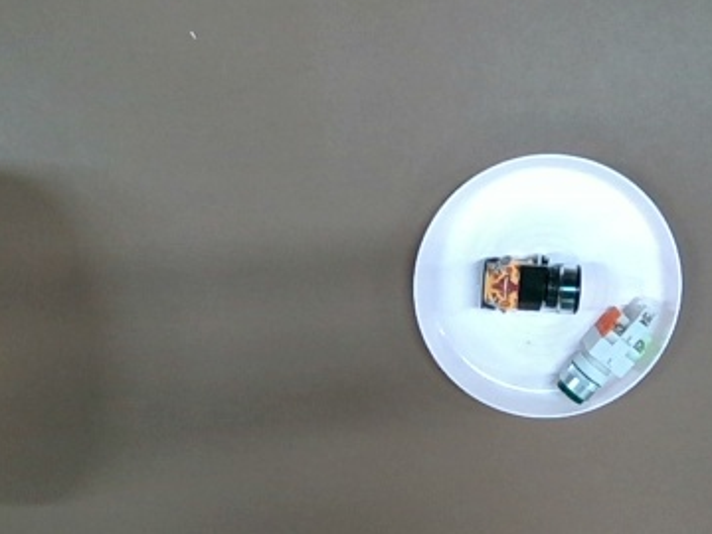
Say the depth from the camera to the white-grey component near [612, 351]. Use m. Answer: Approx. 0.497 m
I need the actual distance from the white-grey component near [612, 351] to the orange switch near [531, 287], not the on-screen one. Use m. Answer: Approx. 0.070 m
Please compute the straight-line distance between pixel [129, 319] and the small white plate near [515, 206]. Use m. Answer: Approx. 0.294 m
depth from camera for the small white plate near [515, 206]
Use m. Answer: Approx. 0.526 m
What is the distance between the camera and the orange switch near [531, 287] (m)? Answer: Approx. 0.505 m
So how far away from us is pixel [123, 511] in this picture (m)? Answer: Approx. 0.611 m
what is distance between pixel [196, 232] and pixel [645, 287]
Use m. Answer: Approx. 0.322 m
